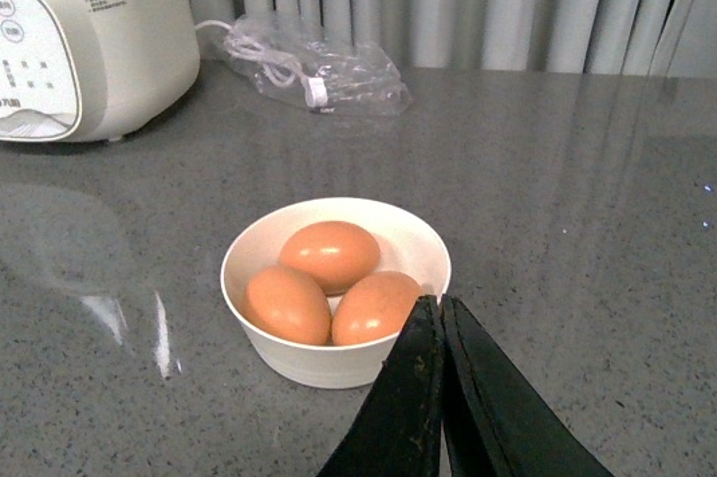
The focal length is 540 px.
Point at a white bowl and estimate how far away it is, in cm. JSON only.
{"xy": [413, 247], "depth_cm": 31.5}
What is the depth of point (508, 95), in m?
0.611
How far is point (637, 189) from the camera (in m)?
0.439
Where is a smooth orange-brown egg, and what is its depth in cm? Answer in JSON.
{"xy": [374, 310], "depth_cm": 25.5}
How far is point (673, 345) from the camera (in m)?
0.298
